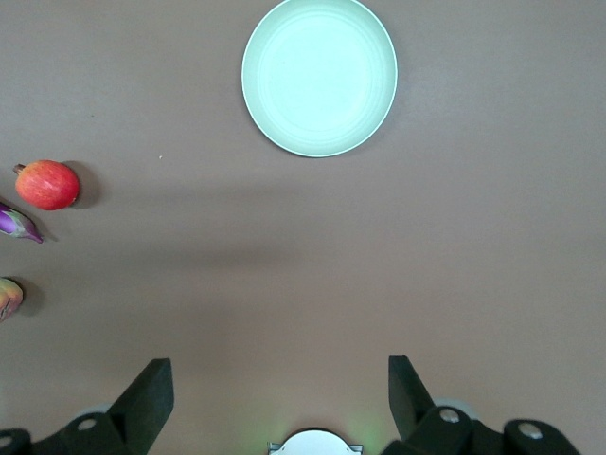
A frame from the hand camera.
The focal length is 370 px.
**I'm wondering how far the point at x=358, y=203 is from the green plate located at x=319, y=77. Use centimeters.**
20.2

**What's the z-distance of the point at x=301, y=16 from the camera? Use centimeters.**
52.1

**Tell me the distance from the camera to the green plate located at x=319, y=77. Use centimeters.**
54.5

